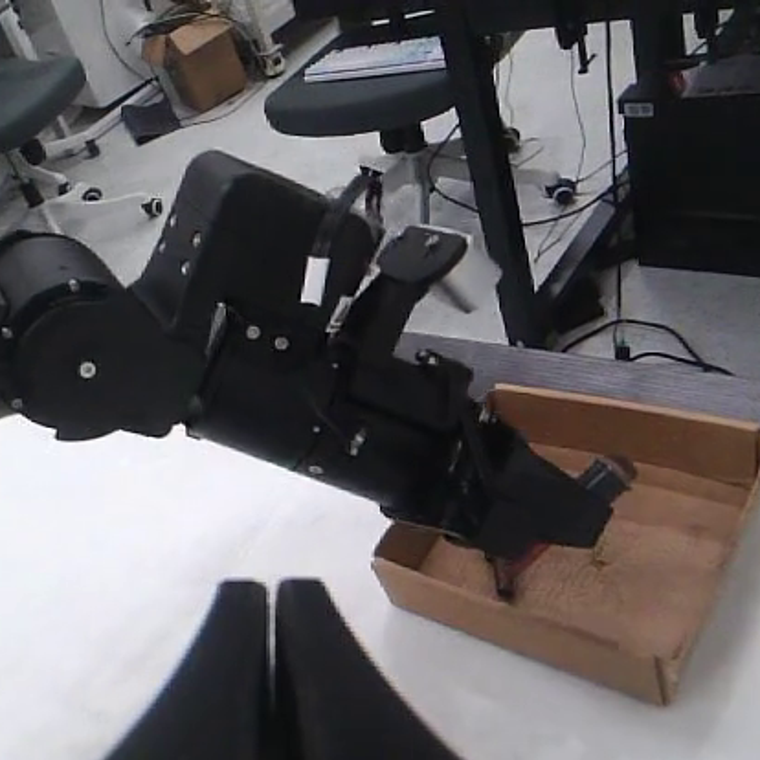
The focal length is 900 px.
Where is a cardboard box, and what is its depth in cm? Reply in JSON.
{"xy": [195, 55], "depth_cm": 328.2}
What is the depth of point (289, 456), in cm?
36.7
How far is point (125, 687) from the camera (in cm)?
53.5
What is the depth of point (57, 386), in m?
0.33
